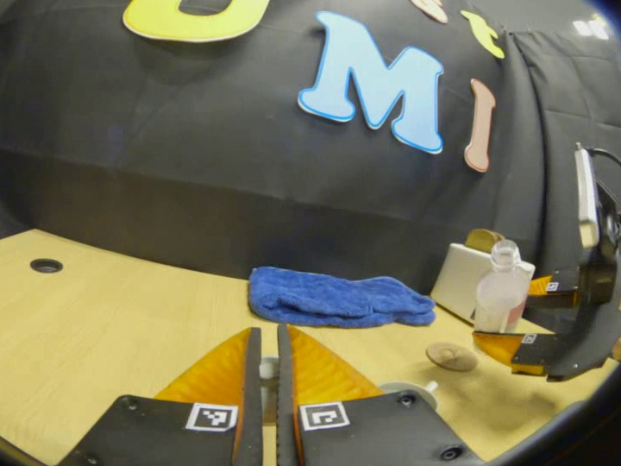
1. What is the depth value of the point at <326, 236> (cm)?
Approx. 56.6 cm.
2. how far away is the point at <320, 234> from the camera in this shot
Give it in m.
Approx. 0.562 m.
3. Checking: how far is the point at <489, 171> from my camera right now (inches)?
Approx. 27.0 in.
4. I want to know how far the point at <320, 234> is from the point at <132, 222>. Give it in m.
Approx. 0.379 m.
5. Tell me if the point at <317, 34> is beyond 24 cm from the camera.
Yep.
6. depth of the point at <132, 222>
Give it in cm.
Approx. 45.2 cm.
